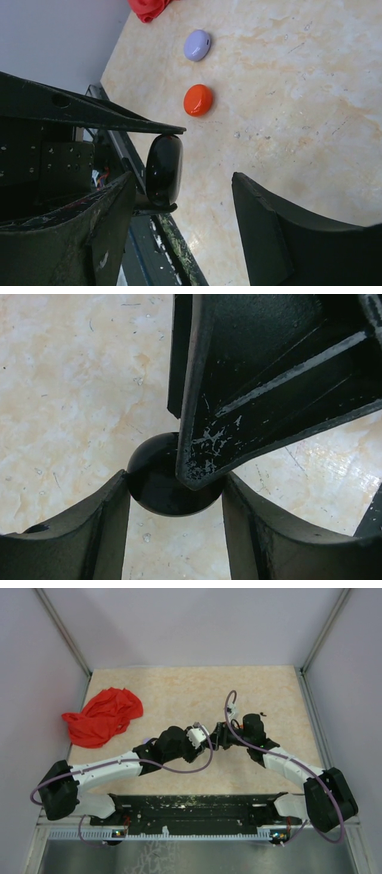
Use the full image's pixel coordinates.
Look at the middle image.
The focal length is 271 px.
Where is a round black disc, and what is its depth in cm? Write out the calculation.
Position in the image: (158, 488)
Opposite edges: (138, 447), (201, 511)
Span in the image = sqrt((201 - 138)^2 + (511 - 447)^2) = 90 px
Real span ≈ 4.5 cm
Depth = focal length * real span / span in the image = 271 * 4.5 / 90 = 13.6 cm
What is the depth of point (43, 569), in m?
0.05
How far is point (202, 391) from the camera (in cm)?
8.5
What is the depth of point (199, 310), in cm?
7.0
